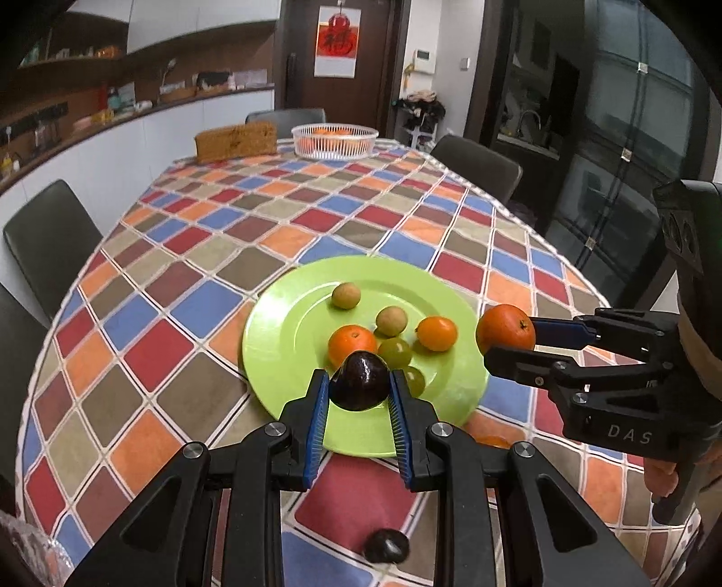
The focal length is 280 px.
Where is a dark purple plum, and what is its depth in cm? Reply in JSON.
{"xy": [360, 382], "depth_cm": 10.9}
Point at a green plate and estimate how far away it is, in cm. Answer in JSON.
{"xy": [280, 334], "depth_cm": 23.5}
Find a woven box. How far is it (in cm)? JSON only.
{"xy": [236, 141], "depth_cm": 65.3}
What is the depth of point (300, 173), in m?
0.585
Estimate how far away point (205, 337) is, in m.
0.239
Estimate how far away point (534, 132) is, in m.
2.037
